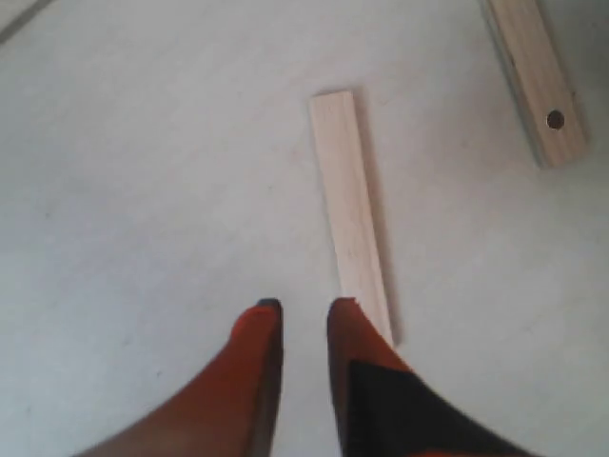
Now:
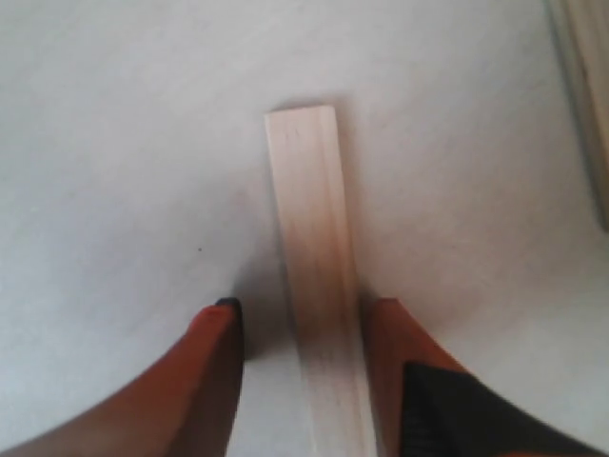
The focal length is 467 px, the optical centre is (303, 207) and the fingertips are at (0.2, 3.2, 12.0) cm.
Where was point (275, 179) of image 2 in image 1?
[318, 146]
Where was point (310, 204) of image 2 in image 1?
[341, 164]
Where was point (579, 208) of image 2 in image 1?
[520, 152]
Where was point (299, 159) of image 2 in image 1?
[332, 129]
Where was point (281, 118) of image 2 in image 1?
[320, 101]
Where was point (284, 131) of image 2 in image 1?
[322, 111]
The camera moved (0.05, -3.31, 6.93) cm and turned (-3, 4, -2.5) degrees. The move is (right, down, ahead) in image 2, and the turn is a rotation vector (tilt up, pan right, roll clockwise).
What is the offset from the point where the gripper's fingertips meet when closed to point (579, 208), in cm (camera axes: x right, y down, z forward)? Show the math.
Same point in image 1: (520, 152)
Lens distortion: small
Corrected for the turn = (520, 152) rotated by (3, -4, 2.5) degrees = (486, 138)
Disparity in x = 486 - 579 = -93 px
Pixels from centre = 486 - 303 = 183 px
Depth = (focal length × move right - pixels from centre × move ahead) / disparity = (467 × 0.05 - 183 × 6.93) / (-93) = (23.35 - 1268.19) / (-93) = -1244.84 / (-93) = 13.4 cm
Right of the camera = (x - centre x) × depth / focal length = (579 - 303) × 13.4 / 467 = 7.9 cm
Down from the camera = (y - centre y) × depth / focal length = (208 - 207) × 13.4 / 467 = 0.0 cm
Offset = (right, down, depth) - fingertips = (7.9, 0.0, 13.4) - (0.2, 3.2, 12.0) = (7.7, -3.2, 1.4) cm
Between the fingers? no
